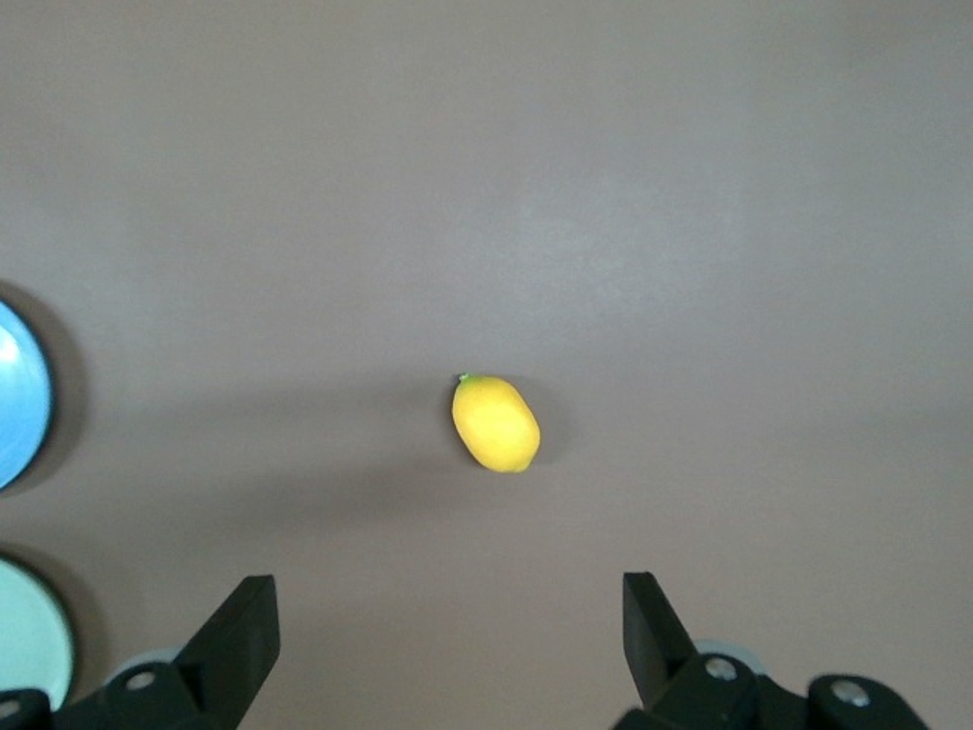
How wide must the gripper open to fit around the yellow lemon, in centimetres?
6.1 centimetres
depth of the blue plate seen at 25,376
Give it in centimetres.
50.0 centimetres
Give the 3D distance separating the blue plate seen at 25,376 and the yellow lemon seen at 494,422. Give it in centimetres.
40.6 centimetres
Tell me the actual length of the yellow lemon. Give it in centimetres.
9.5 centimetres
